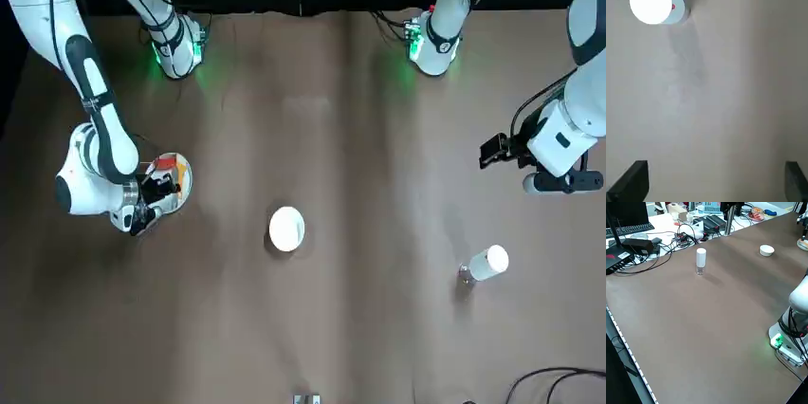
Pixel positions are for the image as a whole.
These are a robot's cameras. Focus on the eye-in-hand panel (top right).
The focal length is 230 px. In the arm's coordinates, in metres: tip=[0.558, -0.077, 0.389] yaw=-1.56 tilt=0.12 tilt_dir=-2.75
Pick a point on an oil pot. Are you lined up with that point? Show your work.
Oil pot: at (651, 1)
Spot straight below the gripper: (721, 70)
Gap right in the image ≈ -0.096 m
Gap up in the image ≈ 0.128 m
Image right, in the arm's axes = (cos(yaw), sin(yaw)) = (cos(-1.56), sin(-1.56)) = (0.011, -1.000)
Image up, in the arm's axes = (-sin(yaw), cos(yaw)) = (1.000, 0.011)
Move = gap right × image right + gap up × image up = -0.096 × (0.011, -1.000) + 0.128 × (1.000, 0.011) = (0.127, 0.097) m
New position = tip + move = (0.558, -0.077) + (0.127, 0.097) = (0.685, 0.020) m
Distance to move = √(0.127² + 0.097²) = 0.160 m
Lined up (within 0.02 m)? 0.160 ≥ 0.02, so no
